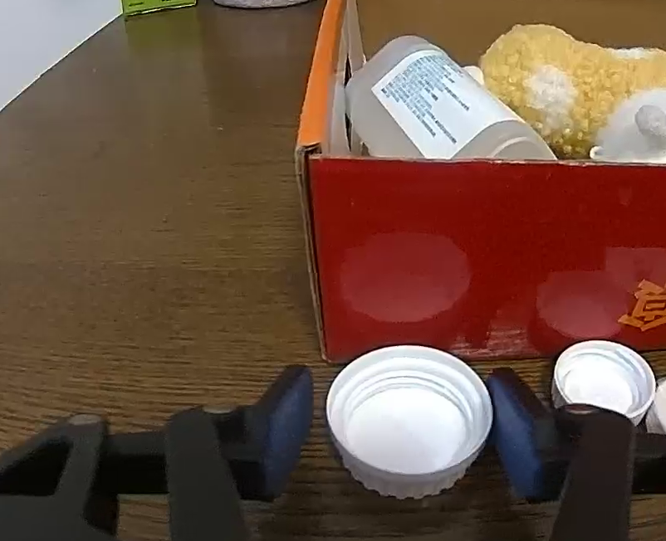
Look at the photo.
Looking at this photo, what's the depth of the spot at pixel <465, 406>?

0.131 meters

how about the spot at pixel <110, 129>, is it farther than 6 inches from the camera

Yes

